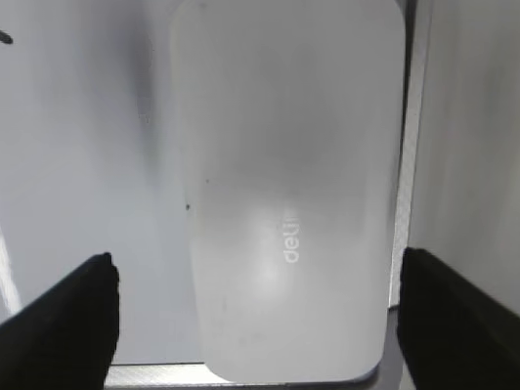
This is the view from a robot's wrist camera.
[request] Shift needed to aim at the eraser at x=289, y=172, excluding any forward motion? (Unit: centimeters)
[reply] Right 1.0cm, up 2.1cm
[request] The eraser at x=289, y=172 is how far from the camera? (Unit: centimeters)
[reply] 13.4cm
